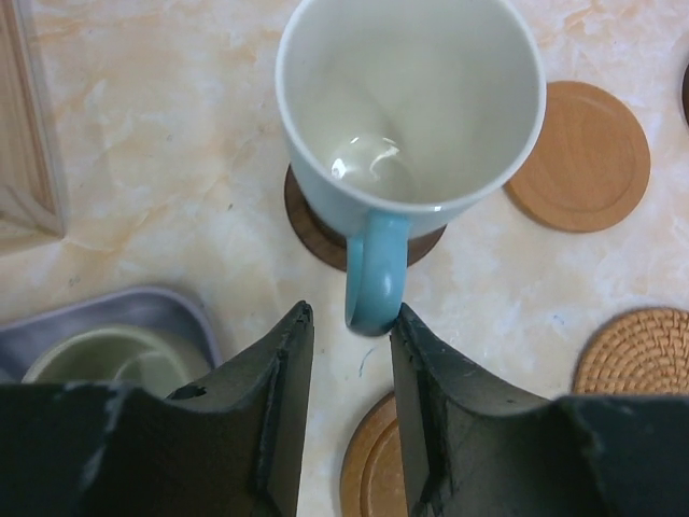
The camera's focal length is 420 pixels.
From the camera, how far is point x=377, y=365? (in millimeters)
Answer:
217 millimeters.
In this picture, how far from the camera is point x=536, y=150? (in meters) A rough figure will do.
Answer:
0.24 meters.
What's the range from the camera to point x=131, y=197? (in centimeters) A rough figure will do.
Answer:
22 centimeters.
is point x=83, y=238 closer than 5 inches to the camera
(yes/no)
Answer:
No.
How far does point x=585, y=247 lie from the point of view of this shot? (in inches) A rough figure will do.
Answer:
9 inches.
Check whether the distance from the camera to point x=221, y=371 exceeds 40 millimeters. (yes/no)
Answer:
Yes.
